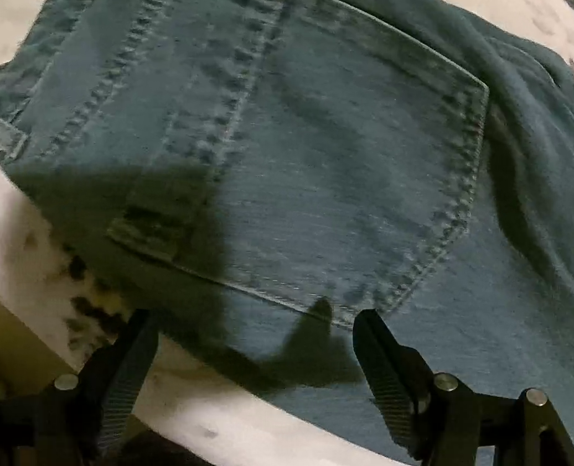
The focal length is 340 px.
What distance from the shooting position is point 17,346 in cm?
66.9

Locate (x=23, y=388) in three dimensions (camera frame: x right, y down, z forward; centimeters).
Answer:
(-71.2, 44.3, 66.5)

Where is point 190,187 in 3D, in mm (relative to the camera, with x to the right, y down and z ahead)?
(-39, -19, 135)

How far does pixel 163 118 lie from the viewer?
133mm

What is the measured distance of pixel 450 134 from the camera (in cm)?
14.1

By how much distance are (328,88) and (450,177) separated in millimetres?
67

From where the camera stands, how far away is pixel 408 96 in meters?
0.139

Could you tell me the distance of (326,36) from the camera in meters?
0.133

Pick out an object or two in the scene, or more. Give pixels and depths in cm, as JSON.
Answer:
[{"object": "folded blue denim pants", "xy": [279, 114], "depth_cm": 13.7}]

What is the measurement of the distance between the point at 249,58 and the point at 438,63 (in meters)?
0.088

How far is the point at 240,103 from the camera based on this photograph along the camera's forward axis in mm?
135

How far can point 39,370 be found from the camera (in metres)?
0.673

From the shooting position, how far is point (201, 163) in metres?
0.135
